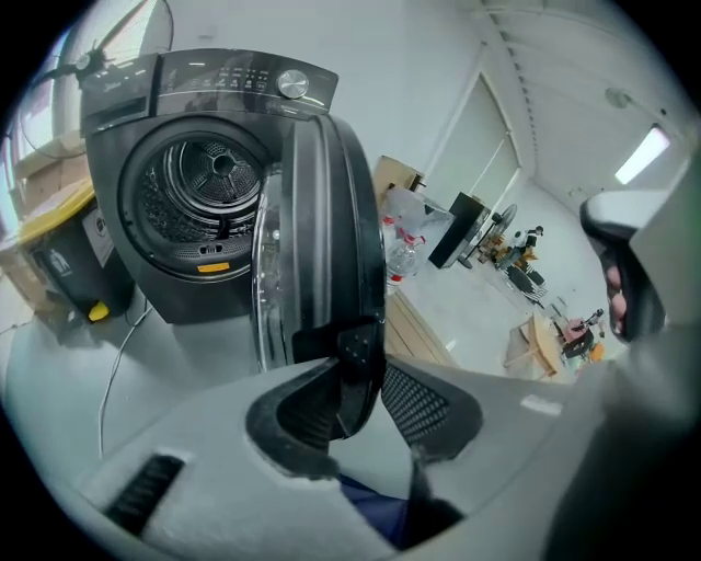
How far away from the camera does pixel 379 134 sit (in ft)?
3.44

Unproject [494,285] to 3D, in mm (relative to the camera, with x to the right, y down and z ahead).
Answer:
(2774, 148, 2719)

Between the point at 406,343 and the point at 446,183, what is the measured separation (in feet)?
7.73

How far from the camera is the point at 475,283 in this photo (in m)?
2.42

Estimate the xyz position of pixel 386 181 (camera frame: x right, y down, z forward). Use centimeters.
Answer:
(28.3, -88.4, 137.1)

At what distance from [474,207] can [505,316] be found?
1742 mm

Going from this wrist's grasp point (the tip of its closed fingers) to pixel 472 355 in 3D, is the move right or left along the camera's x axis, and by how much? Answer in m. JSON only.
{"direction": "right", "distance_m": 1.081}

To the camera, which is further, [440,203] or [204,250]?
[440,203]

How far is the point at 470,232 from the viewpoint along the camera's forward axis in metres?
1.90

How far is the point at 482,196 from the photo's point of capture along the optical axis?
285.1 cm

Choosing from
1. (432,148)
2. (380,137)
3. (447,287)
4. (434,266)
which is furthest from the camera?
(434,266)

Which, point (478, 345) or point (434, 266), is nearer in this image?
point (478, 345)

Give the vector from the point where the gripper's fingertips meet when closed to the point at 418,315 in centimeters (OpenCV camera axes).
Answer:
(52.6, 25.6, 120.3)

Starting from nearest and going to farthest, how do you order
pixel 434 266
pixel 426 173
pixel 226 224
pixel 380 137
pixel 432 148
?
pixel 226 224 < pixel 380 137 < pixel 432 148 < pixel 426 173 < pixel 434 266

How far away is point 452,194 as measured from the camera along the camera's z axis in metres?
2.33

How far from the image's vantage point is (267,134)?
10.66 inches

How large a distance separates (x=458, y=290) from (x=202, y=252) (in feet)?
8.13

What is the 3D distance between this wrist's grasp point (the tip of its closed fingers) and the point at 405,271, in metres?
1.14

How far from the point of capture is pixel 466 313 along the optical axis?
5.574ft

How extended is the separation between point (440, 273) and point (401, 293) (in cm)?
110.5

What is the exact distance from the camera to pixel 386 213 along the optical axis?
4.972ft

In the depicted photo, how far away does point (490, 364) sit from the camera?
49.04 inches

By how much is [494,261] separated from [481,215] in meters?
3.23

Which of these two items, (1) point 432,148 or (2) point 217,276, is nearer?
(2) point 217,276

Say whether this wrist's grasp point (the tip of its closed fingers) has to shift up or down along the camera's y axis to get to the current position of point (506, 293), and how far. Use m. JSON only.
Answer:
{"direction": "down", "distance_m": 0.260}

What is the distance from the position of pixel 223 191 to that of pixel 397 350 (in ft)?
4.12

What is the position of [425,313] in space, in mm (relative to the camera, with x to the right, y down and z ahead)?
(657, 335, 1454)
